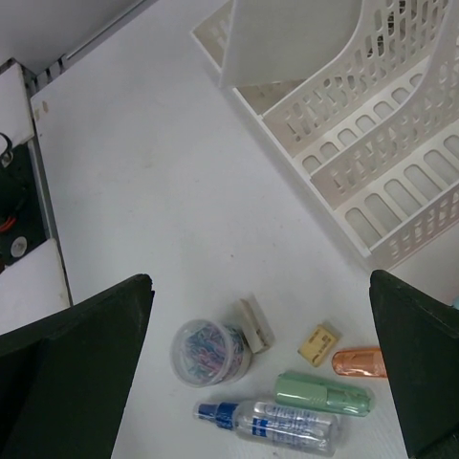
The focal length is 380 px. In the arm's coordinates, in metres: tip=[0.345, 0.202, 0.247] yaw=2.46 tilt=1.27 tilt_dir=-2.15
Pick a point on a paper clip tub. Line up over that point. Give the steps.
Paper clip tub: at (212, 351)
Going straight down, the gripper lands at: (344, 338)
Gap right in the picture ≈ -0.112 m
Gap up in the picture ≈ -0.011 m
Picture right, in the arm's axes = (cos(yaw), sin(yaw)) = (cos(2.46), sin(2.46)) = (-0.777, 0.630)
Picture up, in the arm's axes = (-sin(yaw), cos(yaw)) = (-0.630, -0.777)
Move = gap right * picture right + gap up * picture up = -0.112 * (-0.777, 0.630) + (-0.011) * (-0.630, -0.777) = (0.094, -0.062) m
Target = tip + move = (0.345, 0.202) + (0.094, -0.062) = (0.439, 0.140) m
Length of the move = sqrt(0.094^2 + (-0.062)^2) = 0.113 m
Lined up already (within 0.02 m)? 0.113 >= 0.02, so no
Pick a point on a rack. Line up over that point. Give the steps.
Rack: at (396, 124)
Going straight down, the gripper lands at: (344, 338)
Gap right in the picture ≈ 0.068 m
Gap up in the picture ≈ 0.161 m
Picture right, in the arm's axes = (cos(yaw), sin(yaw)) = (cos(2.46), sin(2.46)) = (-0.777, 0.630)
Picture up, in the arm's axes = (-sin(yaw), cos(yaw)) = (-0.630, -0.777)
Move = gap right * picture right + gap up * picture up = 0.068 * (-0.777, 0.630) + 0.161 * (-0.630, -0.777) = (-0.154, -0.082) m
Target = tip + move = (0.345, 0.202) + (-0.154, -0.082) = (0.191, 0.120) m
Length of the move = sqrt((-0.154)^2 + (-0.082)^2) = 0.174 m
Lined up already (within 0.02 m)? 0.174 >= 0.02, so no
